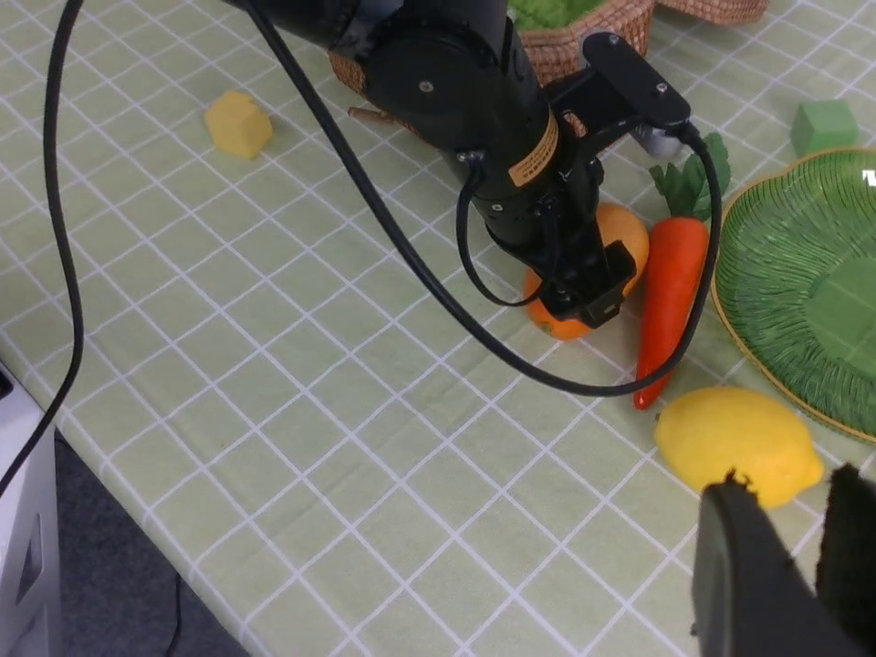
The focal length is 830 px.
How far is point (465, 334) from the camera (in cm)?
57.2
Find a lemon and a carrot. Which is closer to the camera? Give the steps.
Lemon: at (729, 430), depth ≈ 45.1 cm
Carrot: at (672, 270), depth ≈ 55.0 cm
Compare the depths: 45.1 < 55.0
Answer: lemon
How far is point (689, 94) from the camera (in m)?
0.710
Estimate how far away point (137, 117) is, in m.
0.723
